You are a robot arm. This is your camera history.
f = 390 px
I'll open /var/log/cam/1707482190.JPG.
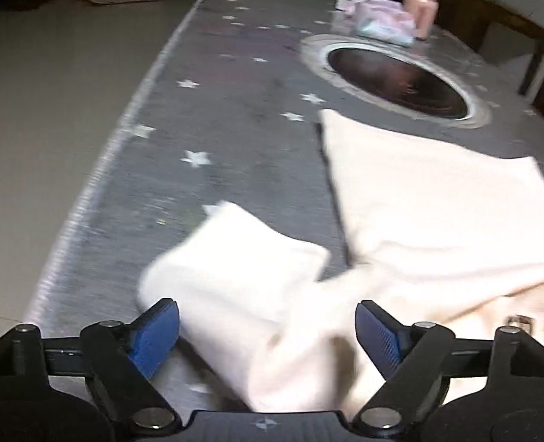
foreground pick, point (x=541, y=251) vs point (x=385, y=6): point (x=541, y=251)
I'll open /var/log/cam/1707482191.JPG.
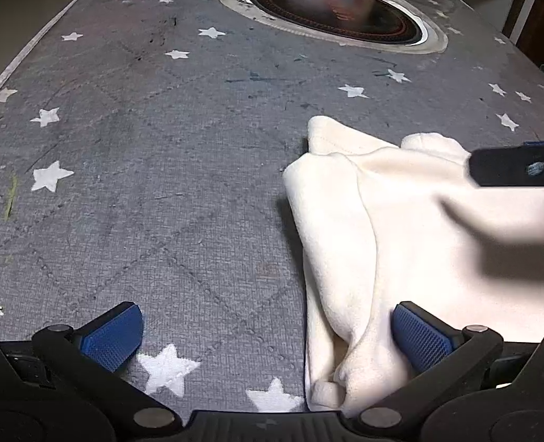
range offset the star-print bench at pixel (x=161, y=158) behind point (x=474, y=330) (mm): 119
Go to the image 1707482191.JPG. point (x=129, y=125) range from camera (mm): 233
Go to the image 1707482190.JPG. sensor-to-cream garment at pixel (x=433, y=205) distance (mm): 308
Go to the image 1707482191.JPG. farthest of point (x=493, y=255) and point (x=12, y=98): point (x=12, y=98)
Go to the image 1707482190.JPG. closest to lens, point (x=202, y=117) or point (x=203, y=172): point (x=203, y=172)
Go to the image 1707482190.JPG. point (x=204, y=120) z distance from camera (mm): 350
